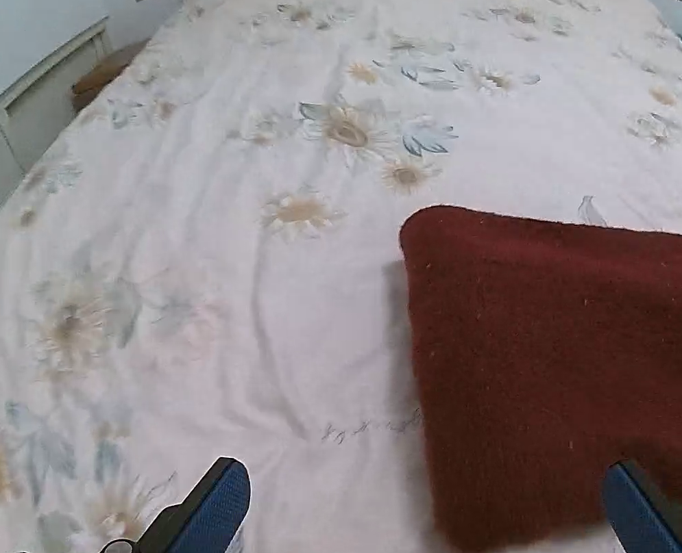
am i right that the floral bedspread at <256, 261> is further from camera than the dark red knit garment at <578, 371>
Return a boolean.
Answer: True
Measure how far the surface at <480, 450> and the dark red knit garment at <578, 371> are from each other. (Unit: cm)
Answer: ~8cm
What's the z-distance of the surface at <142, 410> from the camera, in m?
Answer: ~0.27m
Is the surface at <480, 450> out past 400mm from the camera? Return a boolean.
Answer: False
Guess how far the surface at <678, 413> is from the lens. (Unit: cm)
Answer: ~18cm
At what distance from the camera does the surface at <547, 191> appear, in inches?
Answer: ~15in
